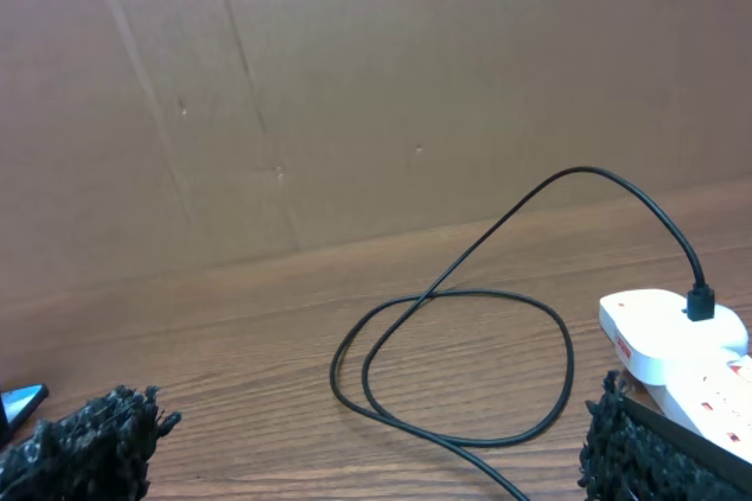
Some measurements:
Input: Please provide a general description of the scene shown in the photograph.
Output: A black cable lies loosely coiled on a brown wood-grain surface, with one end plugged into a white unit at the right. Dark, rough-textured gripper fingers appear at the lower left and lower right, and part of a dark object with a shiny, light-coloured face is visible at the left edge. A plain brown panel with a few small marks stands behind the surface.
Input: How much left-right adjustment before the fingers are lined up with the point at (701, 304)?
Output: Estimate: 20.0 centimetres to the right.
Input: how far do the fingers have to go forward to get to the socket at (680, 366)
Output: Approximately 15.2 centimetres.
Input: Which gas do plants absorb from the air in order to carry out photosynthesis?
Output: Plants absorb carbon dioxide for photosynthesis.
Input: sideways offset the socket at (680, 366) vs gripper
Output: 18.7 centimetres to the right to line up with the socket at (680, 366).
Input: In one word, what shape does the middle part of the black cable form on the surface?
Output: Loop
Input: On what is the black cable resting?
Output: A wood-grain surface
